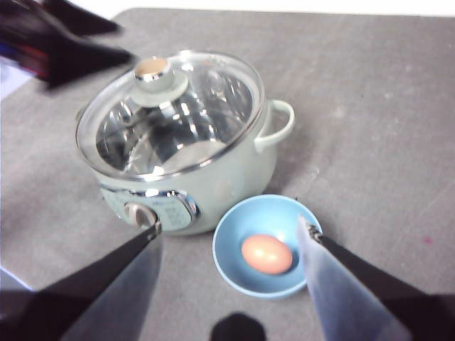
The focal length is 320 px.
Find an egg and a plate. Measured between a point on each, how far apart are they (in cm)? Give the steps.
Egg: at (266, 254), depth ≈ 35.7 cm
Plate: at (234, 273), depth ≈ 35.6 cm
Gap in the image plane ≈ 4.1 cm
Depth gap = 35.7 - 35.6 = 0.1 cm
Total distance = √(gap in the image plane² + depth gap²) = √(4.1² + 0.1²) = 4.1 cm
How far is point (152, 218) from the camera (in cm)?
36.8
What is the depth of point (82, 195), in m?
0.515
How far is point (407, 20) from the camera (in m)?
0.673
